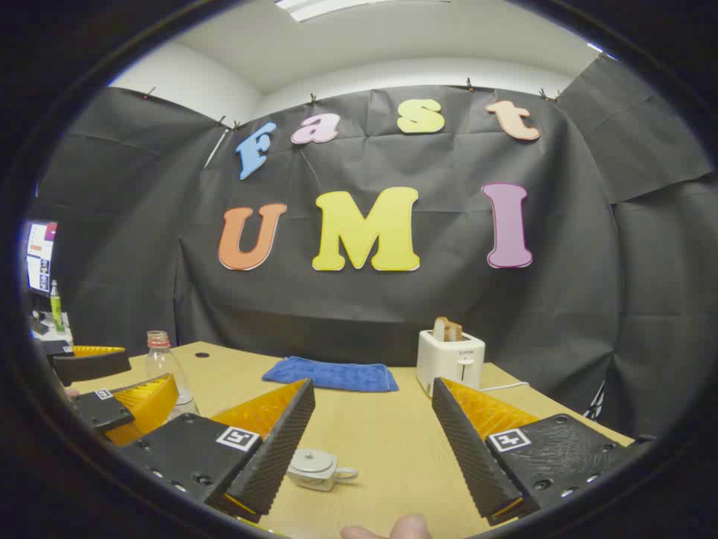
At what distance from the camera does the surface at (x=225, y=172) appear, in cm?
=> 103.2cm or so.
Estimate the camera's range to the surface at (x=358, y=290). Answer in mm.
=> That's 747mm.
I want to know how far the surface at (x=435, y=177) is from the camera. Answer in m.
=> About 0.731m.
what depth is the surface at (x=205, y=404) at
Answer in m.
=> 0.357m or so.
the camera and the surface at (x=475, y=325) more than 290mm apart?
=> Yep.
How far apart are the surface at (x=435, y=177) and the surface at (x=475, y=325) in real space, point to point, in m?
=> It's about 0.570m.
